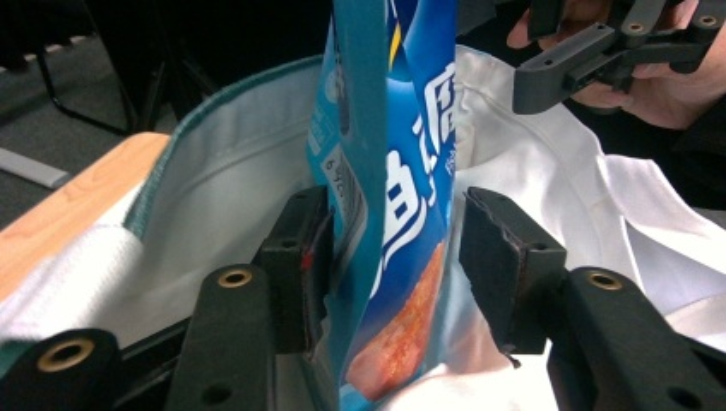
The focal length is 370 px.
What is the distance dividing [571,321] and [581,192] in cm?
18.6

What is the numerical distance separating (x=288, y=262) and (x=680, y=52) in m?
0.185

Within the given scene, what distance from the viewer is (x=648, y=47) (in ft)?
0.512

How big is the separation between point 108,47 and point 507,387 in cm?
133.7

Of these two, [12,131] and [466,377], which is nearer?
[466,377]

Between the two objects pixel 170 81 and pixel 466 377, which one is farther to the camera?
pixel 170 81

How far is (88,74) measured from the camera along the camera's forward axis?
1.674 meters

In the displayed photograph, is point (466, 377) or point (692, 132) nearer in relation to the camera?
point (466, 377)

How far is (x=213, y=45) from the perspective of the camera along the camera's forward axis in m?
1.281

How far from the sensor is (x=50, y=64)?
1.729 metres

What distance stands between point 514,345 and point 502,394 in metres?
0.103

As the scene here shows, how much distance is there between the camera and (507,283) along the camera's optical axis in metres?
0.077

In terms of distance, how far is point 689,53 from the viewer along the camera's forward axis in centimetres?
15.5

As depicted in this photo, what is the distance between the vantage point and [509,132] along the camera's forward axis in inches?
10.75

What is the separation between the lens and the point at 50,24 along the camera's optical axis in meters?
1.782

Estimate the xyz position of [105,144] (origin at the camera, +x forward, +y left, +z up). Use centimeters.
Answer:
(134.2, 93.8, 22.3)

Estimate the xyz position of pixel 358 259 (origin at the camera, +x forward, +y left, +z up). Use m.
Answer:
(0.089, 0.001, -0.013)
